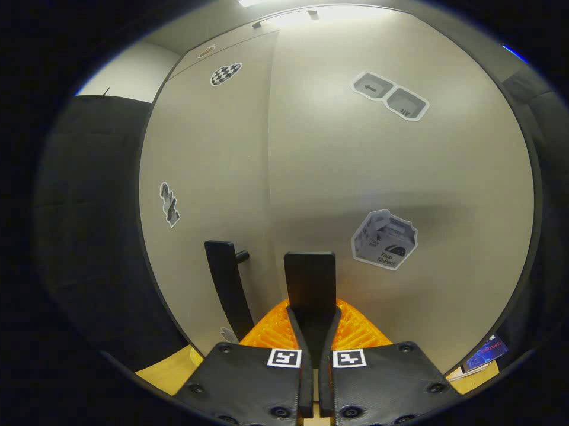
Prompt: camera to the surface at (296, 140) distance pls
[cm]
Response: 14.4 centimeters

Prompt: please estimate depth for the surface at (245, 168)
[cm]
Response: 16.4 centimeters

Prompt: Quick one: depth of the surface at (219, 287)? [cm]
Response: 14.2 centimeters

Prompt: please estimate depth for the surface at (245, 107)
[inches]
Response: 6.3 inches

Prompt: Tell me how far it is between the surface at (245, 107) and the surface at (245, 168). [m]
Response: 0.073 meters

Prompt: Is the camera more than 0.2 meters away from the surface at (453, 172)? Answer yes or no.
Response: no

